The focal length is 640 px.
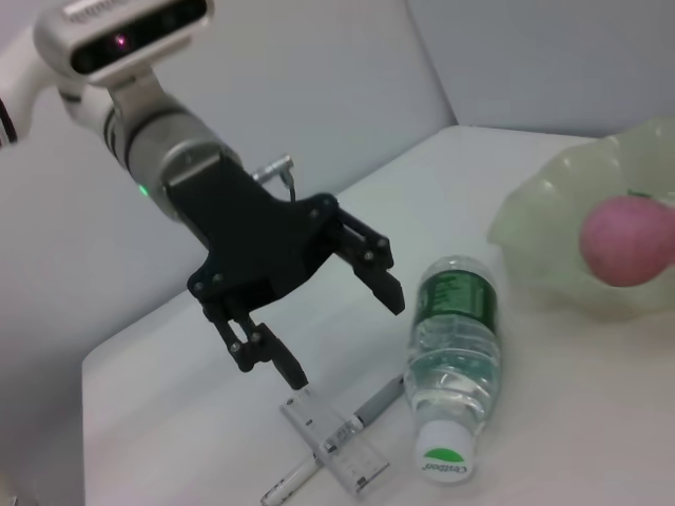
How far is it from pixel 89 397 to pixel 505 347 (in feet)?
1.537

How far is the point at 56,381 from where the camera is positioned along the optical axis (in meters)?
0.822

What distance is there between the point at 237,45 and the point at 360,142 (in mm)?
209

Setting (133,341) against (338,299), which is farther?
(133,341)

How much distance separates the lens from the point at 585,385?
1.275ft

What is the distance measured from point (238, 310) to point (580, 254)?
0.269 meters

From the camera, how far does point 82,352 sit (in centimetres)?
82.3

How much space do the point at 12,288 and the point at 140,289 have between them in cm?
14.7

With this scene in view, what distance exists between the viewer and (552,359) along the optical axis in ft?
1.376

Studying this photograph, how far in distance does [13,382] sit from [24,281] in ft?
0.427

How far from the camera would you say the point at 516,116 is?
2.569 feet

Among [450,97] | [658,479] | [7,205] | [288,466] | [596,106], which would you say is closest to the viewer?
[658,479]

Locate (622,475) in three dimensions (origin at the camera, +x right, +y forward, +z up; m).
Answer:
(0.141, 0.326, -0.112)

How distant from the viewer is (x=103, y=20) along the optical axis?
0.341 metres

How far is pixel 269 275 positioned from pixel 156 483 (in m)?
0.248

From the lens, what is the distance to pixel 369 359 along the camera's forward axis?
514mm

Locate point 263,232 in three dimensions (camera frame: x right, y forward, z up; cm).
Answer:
(-4.6, 36.1, 1.3)

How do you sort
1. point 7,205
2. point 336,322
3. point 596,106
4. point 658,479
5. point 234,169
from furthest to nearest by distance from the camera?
point 7,205
point 596,106
point 336,322
point 234,169
point 658,479

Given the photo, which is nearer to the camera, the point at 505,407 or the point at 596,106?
the point at 505,407

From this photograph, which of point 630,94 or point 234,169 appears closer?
point 234,169

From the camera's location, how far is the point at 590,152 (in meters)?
0.524

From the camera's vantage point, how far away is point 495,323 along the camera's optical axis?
42.7cm

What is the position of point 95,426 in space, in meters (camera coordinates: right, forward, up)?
(-0.244, 0.631, -0.168)
